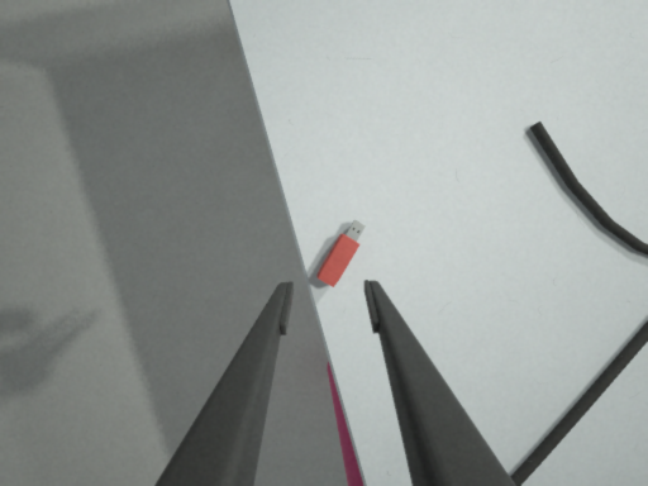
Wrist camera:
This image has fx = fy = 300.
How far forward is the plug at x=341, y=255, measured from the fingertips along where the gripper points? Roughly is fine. around 0.06 m
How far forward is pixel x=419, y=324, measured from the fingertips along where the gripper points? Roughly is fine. around 0.06 m
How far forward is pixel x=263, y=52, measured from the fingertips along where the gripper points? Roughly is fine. around 0.12 m
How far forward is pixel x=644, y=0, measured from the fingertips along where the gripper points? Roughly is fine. around 0.16 m
